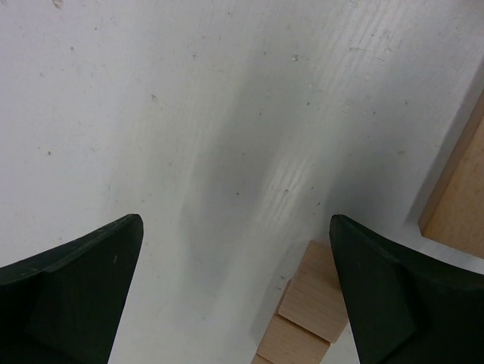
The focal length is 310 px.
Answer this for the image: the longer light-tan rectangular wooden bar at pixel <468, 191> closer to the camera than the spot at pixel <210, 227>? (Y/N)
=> Y.
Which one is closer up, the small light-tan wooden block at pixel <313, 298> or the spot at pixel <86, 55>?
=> small light-tan wooden block at pixel <313, 298>
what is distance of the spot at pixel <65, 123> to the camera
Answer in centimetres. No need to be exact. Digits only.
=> 21
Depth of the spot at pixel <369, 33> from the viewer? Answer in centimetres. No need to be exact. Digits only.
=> 13
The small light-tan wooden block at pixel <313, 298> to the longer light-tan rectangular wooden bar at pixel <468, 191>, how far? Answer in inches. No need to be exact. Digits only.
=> 3
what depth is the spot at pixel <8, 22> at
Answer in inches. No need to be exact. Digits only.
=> 8
